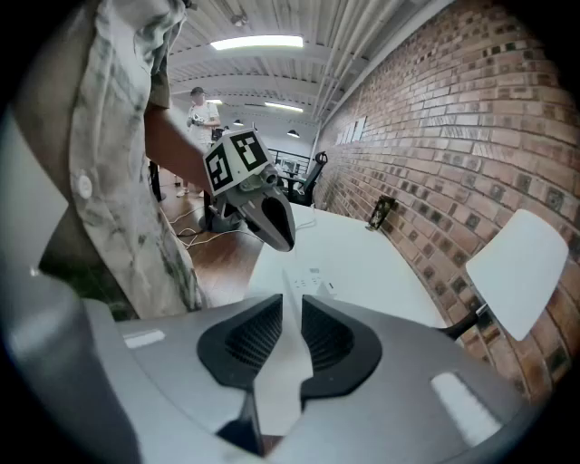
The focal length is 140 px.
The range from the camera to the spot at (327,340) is 70 millimetres.
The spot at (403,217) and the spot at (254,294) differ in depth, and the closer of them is the spot at (254,294).
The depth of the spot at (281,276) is 316 millimetres.
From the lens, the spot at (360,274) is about 377 millimetres away.
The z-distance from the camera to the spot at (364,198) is 1004 millimetres.
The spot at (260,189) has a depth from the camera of 199 millimetres.
